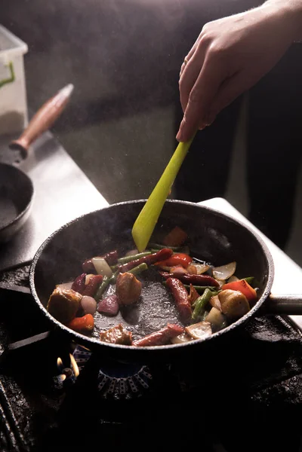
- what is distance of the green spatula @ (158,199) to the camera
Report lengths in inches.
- 32.7 in
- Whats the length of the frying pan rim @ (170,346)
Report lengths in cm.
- 23.8 cm
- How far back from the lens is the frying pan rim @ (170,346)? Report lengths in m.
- 0.672 m
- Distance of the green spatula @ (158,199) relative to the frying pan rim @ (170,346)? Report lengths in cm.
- 21.5 cm
